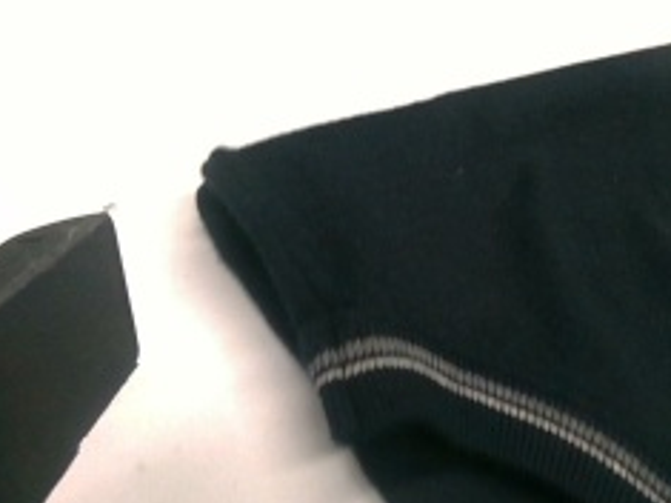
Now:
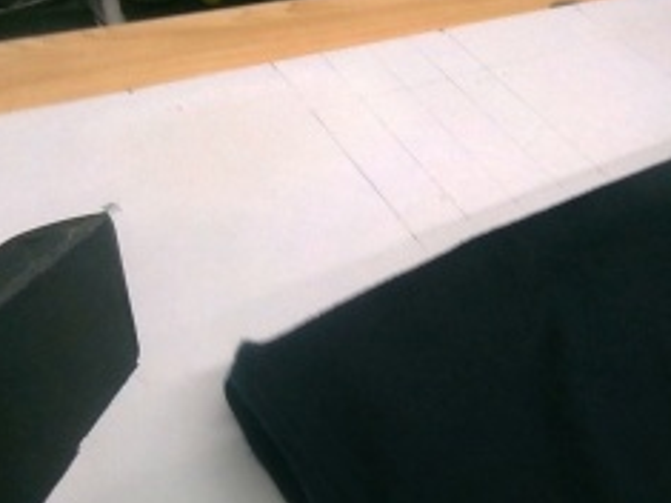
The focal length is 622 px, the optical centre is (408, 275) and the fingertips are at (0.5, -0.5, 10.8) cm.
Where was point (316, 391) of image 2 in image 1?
[286, 189]
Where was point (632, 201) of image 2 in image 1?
[611, 80]
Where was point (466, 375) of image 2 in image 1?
[437, 200]
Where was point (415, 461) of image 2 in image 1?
[380, 257]
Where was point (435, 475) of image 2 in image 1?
[399, 270]
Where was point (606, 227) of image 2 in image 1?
[584, 96]
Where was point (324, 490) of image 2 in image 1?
[288, 270]
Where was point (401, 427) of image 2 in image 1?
[368, 229]
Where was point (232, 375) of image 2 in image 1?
[205, 177]
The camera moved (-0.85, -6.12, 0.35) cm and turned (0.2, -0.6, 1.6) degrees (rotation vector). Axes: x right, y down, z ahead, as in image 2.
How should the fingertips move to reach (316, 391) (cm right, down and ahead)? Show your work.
In image 1: (286, 189)
Lens distortion: small
With the camera's turn undone = (286, 189) rotated by (-0.2, 0.6, -1.6) degrees = (290, 195)
Parallax in y = 195 - 391 = -196 px
Pixels from centre = 195 - 275 = -80 px
Depth = (focal length · move down - pixels from centre · move ahead) / parallax = (622 · (-6.12) - (-80) · 0.35) / (-196) = (-3806.64 - (-28)) / (-196) = -3778.64 / (-196) = 19.3 cm
Right of the camera = (x - centre x) · depth / focal length = (316 - 408) · 19.3 / 622 = -2.9 cm
Down from the camera = (y - centre y) · depth / focal length = (391 - 275) · 19.3 / 622 = 3.6 cm
Offset = (right, down, depth) - fingertips = (-2.9, 3.6, 19.3) - (0.5, -0.5, 10.8) = (-3.4, 4.1, 8.5) cm
If I closed now, would that point be between the fingertips? no
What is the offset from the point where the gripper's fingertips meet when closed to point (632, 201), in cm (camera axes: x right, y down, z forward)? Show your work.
In image 1: (611, 80)
Lens distortion: small
With the camera's turn undone = (611, 80) rotated by (-0.2, 0.6, -1.6) degrees = (612, 76)
Parallax in y = 76 - 201 = -125 px
Pixels from centre = 76 - 275 = -199 px
Depth = (focal length · move down - pixels from centre · move ahead) / parallax = (622 · (-6.12) - (-199) · 0.35) / (-125) = (-3806.64 - (-69.65)) / (-125) = -3736.99 / (-125) = 29.9 cm
Right of the camera = (x - centre x) · depth / focal length = (632 - 408) · 29.9 / 622 = 10.8 cm
Down from the camera = (y - centre y) · depth / focal length = (201 - 275) · 29.9 / 622 = -3.6 cm
Offset = (right, down, depth) - fingertips = (10.8, -3.6, 29.9) - (0.5, -0.5, 10.8) = (10.3, -3.1, 19.1) cm
If I closed now, would that point be between the fingertips? no
